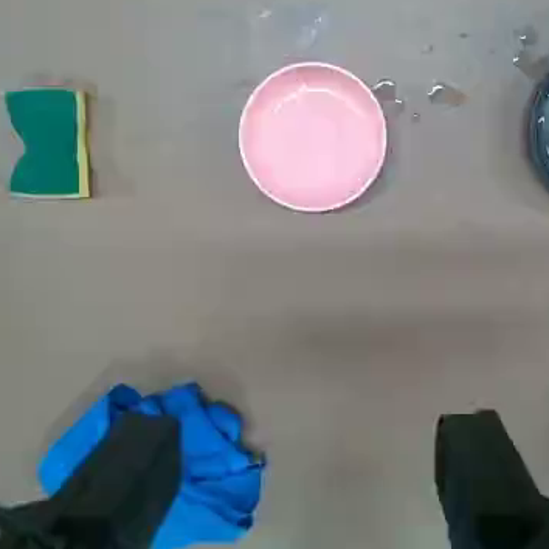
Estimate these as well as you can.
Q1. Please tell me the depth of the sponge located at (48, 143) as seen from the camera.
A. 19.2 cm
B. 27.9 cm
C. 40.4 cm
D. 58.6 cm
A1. D

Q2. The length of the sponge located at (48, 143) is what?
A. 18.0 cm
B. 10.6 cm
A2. B

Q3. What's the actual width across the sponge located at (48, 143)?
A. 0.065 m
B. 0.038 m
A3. A

